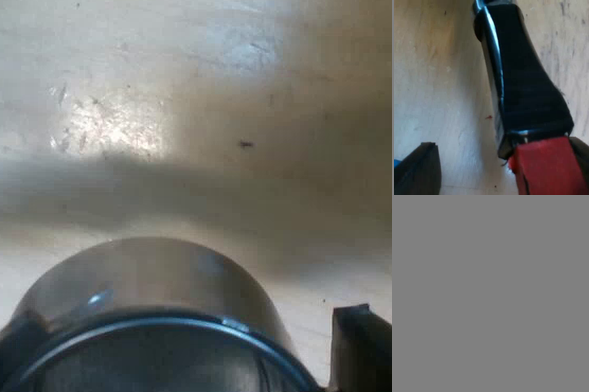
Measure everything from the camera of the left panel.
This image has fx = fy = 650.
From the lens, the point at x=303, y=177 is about 17.9 centimetres away.
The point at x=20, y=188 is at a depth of 19.6 centimetres.
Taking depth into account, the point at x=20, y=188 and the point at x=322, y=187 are 9.0 centimetres apart.
